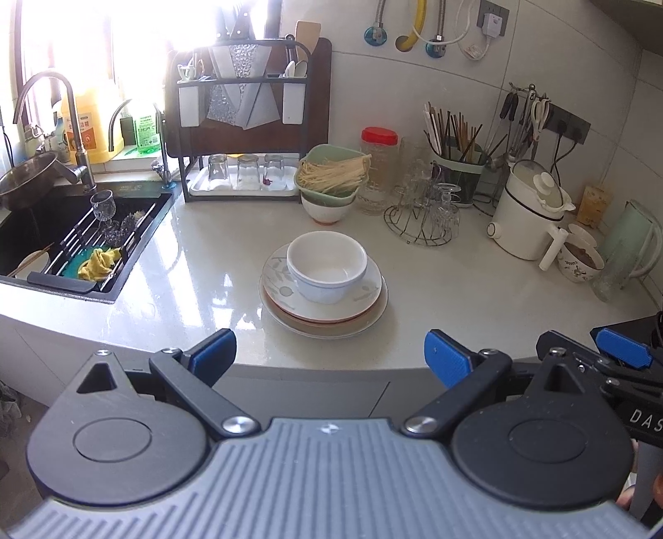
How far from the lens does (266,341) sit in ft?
1.413

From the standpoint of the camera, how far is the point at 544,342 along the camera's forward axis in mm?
148

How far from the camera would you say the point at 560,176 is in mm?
851

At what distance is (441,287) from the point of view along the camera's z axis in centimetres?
55.9

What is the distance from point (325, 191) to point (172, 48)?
0.518 meters

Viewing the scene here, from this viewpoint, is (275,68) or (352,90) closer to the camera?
(275,68)

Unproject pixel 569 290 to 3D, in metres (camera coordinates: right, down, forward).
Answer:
(0.586, 0.075, 0.595)

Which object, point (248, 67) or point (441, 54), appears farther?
point (441, 54)

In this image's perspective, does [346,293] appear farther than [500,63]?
No

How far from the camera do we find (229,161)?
0.717 m

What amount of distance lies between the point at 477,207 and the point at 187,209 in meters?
0.782

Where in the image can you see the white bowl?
(326, 265)

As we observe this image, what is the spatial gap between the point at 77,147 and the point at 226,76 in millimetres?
509

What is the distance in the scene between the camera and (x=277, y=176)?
0.757 metres

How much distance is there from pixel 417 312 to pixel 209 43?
0.639m

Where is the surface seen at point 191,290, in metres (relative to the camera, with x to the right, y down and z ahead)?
(-0.233, 0.050, 0.484)

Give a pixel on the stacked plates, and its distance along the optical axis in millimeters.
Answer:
[364, 307], 438 millimeters

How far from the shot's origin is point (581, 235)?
2.321ft

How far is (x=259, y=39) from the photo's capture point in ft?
1.596
